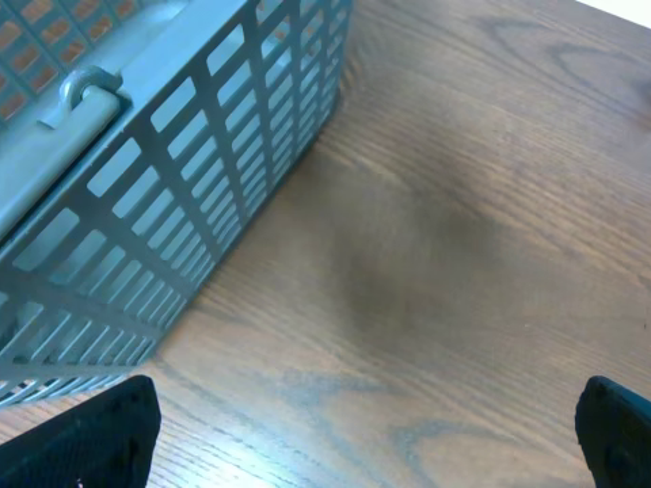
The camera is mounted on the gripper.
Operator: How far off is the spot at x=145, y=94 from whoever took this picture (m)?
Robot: 0.148m
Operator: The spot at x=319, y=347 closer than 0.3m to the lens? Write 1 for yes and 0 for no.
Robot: 0
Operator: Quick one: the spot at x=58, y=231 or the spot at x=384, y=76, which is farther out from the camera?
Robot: The spot at x=384, y=76
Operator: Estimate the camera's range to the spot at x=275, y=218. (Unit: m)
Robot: 0.427m
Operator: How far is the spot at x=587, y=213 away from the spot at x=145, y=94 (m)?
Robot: 0.431m
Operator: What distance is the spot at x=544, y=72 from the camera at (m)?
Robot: 0.488m
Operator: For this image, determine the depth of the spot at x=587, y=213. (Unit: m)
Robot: 0.428m
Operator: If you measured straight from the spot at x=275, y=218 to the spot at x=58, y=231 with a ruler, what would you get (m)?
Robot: 0.259m
